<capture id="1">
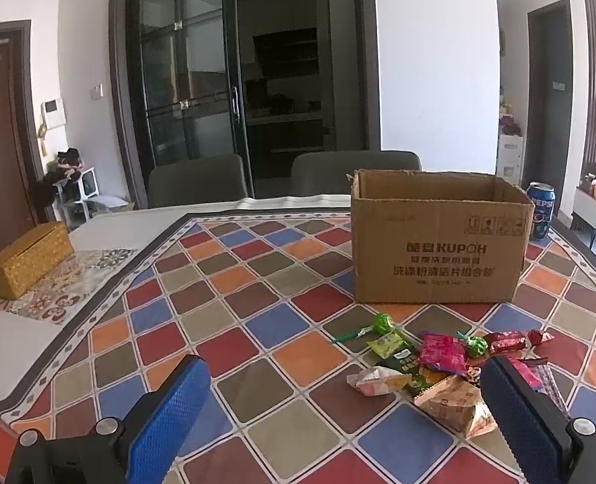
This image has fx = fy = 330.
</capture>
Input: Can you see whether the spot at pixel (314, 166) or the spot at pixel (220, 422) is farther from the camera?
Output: the spot at pixel (314, 166)
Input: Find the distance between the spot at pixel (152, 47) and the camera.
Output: 1576 mm
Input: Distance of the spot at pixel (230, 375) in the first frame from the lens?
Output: 340 mm
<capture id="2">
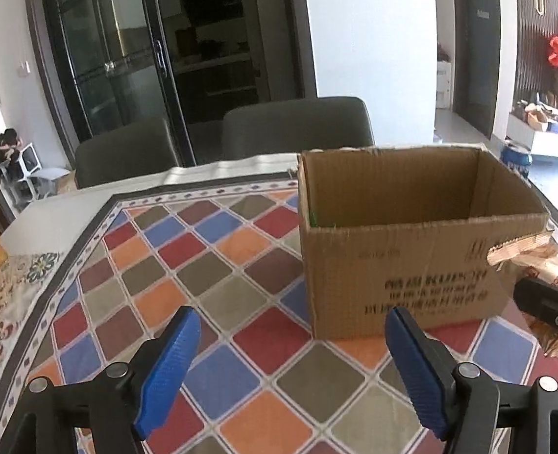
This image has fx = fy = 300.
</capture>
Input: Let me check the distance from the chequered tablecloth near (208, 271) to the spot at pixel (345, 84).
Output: 1157 mm
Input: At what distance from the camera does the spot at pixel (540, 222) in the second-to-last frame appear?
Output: 508 mm
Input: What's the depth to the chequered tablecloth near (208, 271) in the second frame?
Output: 411 mm
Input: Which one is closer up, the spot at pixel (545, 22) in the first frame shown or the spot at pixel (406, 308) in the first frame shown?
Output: the spot at pixel (406, 308) in the first frame shown
